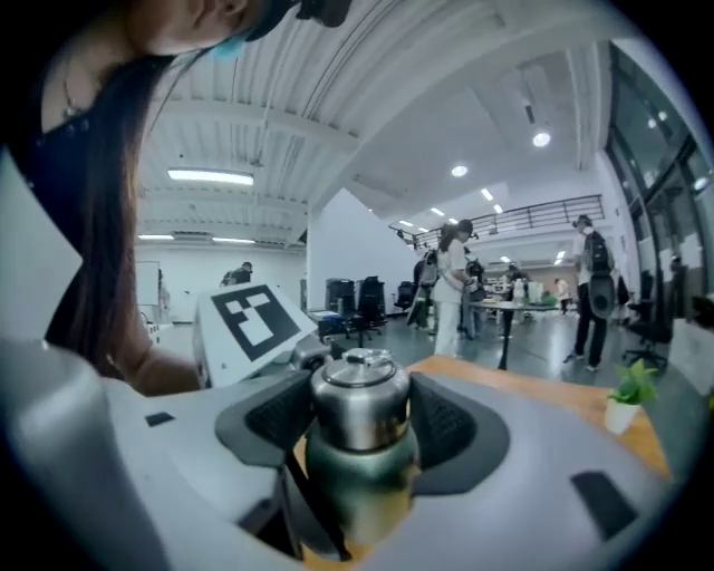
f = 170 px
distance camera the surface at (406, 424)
9.0 cm.

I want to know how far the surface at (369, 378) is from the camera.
8.5 cm.

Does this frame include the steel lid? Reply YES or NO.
YES.

